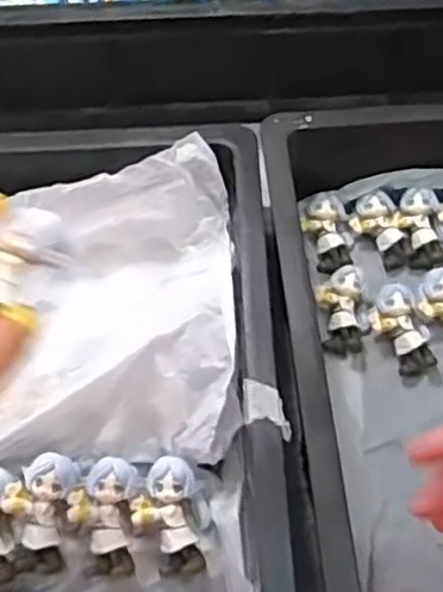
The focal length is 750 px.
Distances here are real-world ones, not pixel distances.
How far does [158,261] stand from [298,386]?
0.14m

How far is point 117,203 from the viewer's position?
46.6 cm

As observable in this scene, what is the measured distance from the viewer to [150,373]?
439 mm

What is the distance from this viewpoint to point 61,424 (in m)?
0.44

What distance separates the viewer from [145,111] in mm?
637

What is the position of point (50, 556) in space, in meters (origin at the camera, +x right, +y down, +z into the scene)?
(-0.095, 0.144, 0.427)

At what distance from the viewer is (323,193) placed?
559 millimetres

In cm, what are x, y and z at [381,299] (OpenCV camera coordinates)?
(11.0, 0.2, 51.6)

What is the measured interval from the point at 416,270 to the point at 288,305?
0.481ft

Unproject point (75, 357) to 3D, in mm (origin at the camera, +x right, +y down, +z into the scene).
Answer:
(-89, 37, 460)

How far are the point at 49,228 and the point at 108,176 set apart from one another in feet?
0.40

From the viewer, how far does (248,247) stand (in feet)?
1.53

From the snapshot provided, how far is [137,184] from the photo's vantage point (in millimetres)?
468

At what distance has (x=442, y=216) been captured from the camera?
0.55 meters

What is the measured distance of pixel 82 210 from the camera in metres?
0.46
